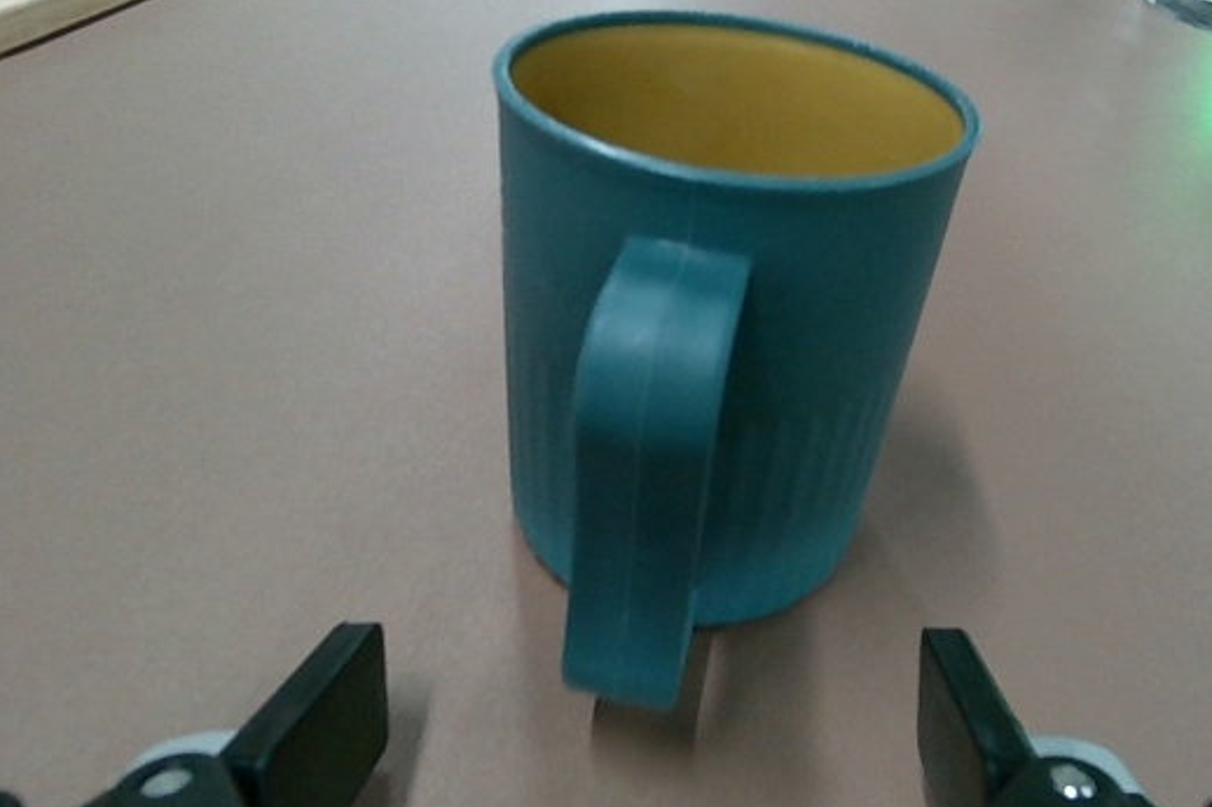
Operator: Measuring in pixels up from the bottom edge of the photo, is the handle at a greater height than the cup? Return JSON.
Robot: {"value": "no"}
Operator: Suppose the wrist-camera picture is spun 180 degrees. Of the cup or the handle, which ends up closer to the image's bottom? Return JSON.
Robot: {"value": "the cup"}
